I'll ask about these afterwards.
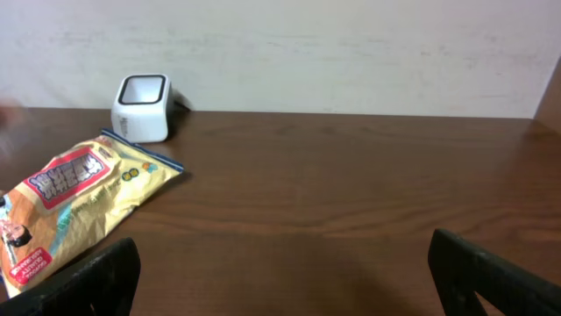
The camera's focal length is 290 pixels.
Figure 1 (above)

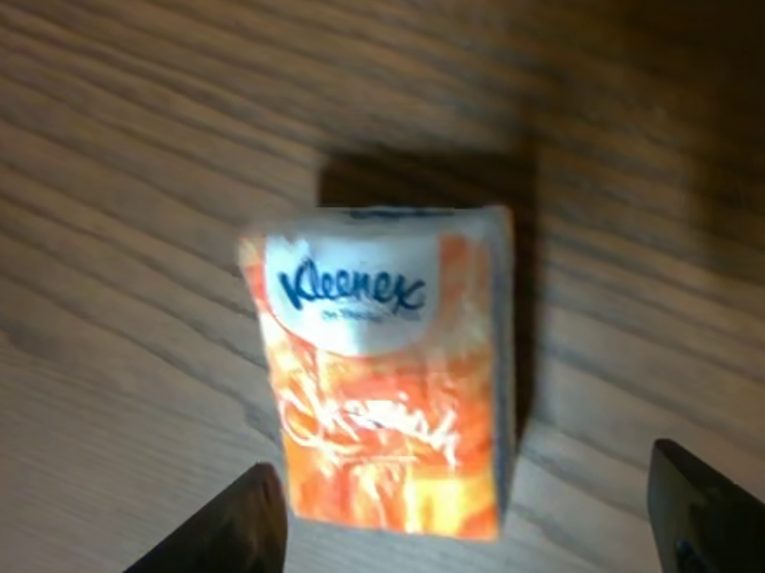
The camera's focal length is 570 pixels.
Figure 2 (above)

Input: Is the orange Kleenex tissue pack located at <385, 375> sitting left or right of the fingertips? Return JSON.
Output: {"answer": "left"}
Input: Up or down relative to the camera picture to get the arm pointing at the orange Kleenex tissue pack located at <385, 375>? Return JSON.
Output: {"answer": "up"}
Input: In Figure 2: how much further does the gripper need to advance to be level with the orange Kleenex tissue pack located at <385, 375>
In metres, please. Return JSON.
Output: {"answer_m": 0.021}
